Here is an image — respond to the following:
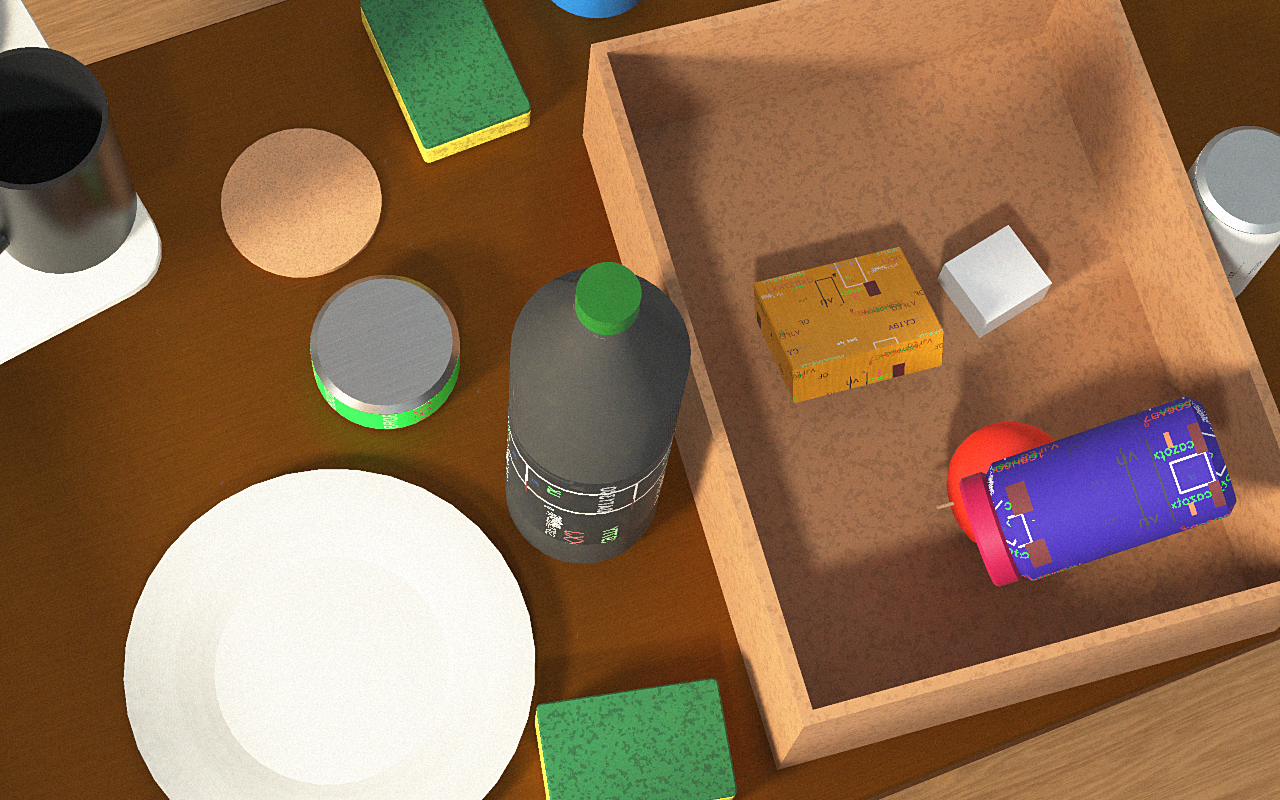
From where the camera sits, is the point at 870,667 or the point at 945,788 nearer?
the point at 870,667

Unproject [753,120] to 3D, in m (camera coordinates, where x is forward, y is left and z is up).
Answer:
(1.511, -0.069, 0.170)

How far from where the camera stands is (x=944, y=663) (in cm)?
140.9

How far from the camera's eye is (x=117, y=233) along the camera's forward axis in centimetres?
132.1

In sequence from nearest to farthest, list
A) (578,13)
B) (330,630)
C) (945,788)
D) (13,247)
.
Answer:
(13,247)
(330,630)
(578,13)
(945,788)

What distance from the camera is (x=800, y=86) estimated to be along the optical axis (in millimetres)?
1511

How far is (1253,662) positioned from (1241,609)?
77.4cm

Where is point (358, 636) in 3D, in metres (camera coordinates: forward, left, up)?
(1.392, 0.157, -0.132)

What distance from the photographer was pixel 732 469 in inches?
51.78

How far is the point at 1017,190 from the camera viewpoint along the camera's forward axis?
4.944 ft

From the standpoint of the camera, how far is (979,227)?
1.497 m

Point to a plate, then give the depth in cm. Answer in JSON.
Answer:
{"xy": [330, 648], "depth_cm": 138.9}

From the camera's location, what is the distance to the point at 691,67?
4.726ft

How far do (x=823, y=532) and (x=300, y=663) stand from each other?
1.003ft

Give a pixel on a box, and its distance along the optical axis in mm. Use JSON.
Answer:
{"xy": [848, 324], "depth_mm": 1423}

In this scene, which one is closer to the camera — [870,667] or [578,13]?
[870,667]

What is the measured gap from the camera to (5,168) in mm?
1339

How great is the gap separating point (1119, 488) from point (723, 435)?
208 mm

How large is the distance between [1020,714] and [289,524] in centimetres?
42.6
